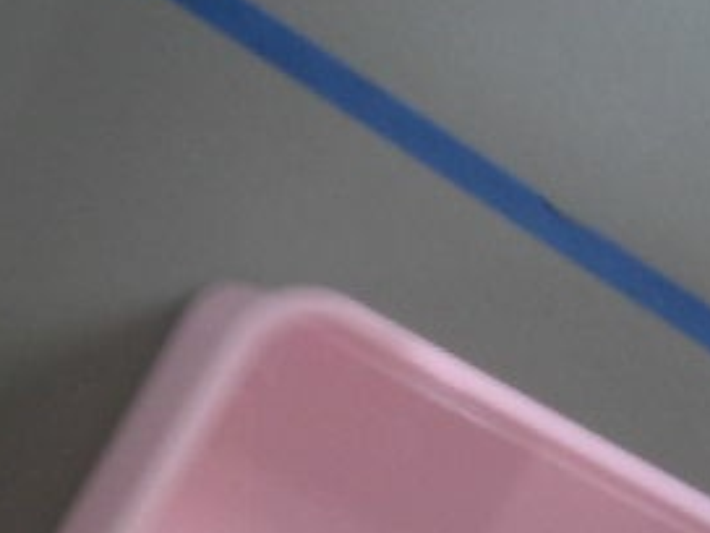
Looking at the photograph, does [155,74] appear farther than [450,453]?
No

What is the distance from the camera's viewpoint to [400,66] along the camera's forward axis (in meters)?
0.30

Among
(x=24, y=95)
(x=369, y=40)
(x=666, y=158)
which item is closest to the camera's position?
(x=24, y=95)

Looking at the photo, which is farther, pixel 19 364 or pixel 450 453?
pixel 450 453

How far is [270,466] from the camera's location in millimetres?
302

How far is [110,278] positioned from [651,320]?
141mm

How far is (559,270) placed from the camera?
0.32 meters

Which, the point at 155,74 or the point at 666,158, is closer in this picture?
the point at 155,74

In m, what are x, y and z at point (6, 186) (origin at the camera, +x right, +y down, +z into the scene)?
(-0.081, -0.019, 0.278)

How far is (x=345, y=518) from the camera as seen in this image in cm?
30.9

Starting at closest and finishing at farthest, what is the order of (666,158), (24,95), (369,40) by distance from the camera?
(24,95) → (369,40) → (666,158)

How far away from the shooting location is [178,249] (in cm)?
29.0

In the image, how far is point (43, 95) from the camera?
279mm

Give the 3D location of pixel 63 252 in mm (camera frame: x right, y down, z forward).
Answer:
(-69, -3, 283)

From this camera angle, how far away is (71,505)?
0.946ft

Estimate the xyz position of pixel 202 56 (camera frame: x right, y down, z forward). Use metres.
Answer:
(-0.036, -0.050, 0.287)

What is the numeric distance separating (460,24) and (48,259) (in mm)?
116

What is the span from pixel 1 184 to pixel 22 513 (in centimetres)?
7.9

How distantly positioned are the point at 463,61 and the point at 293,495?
0.12 metres

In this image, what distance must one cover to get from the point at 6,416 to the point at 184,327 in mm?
47

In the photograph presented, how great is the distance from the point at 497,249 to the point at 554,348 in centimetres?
3.1

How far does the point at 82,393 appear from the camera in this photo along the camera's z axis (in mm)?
286

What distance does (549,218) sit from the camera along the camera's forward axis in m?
0.31
